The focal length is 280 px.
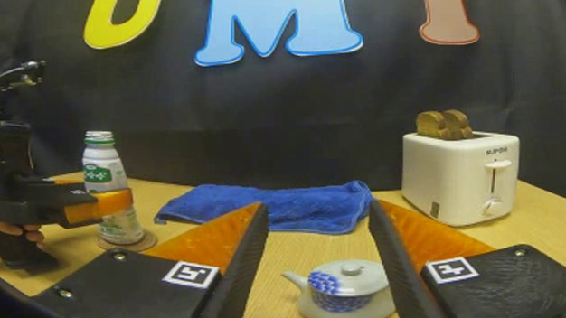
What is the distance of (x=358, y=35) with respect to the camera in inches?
18.92

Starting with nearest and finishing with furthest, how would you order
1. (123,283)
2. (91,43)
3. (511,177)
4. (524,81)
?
1. (123,283)
2. (511,177)
3. (524,81)
4. (91,43)

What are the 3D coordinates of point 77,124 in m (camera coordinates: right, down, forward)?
(-0.624, -0.081, 0.632)

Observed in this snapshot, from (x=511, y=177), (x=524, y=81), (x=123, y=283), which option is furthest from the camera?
(x=524, y=81)

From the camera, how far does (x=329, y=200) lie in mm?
470

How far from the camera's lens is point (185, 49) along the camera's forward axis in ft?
1.854

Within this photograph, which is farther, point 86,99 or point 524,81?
point 86,99

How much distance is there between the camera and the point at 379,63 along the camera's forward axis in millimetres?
489

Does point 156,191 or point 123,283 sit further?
point 156,191

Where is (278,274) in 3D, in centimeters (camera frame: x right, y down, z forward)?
(-0.7, 15.4, 29.0)

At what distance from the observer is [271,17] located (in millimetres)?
506

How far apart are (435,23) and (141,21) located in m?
0.749

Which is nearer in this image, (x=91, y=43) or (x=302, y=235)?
(x=302, y=235)

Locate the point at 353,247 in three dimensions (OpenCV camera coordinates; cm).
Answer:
(9.3, 14.2, 35.1)

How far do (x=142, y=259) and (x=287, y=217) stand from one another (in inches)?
14.76

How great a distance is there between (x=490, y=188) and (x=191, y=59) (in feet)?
2.151

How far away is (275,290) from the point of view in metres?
0.255

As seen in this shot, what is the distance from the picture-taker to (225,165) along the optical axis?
1.979 feet

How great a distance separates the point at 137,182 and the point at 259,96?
1.386ft

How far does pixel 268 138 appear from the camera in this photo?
1.858ft

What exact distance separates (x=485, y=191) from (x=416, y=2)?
0.456m

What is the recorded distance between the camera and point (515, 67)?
1.341 feet

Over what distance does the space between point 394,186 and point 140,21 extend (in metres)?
0.801
